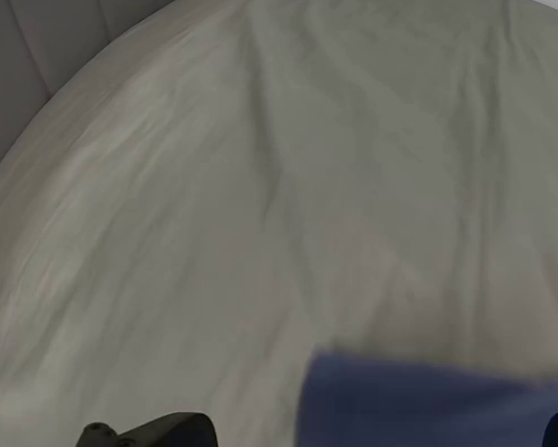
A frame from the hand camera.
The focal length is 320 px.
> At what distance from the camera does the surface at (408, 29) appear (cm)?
30.7
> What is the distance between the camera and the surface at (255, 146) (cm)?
21.4
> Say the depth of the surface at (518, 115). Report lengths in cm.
20.1
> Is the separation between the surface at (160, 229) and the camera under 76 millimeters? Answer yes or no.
no
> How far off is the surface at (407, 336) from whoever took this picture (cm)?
12.6
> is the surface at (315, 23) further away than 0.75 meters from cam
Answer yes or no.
no
